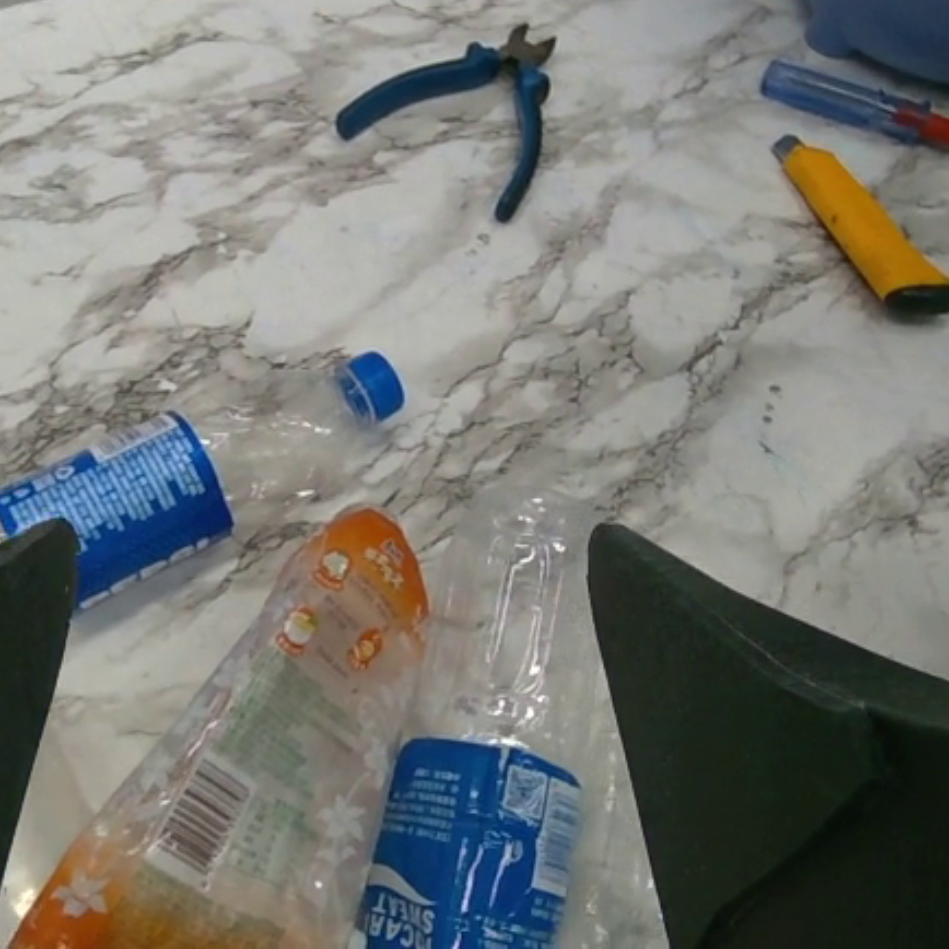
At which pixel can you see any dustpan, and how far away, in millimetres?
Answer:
The camera can't see the dustpan from here.
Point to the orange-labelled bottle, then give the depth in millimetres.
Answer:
(x=287, y=742), 266mm
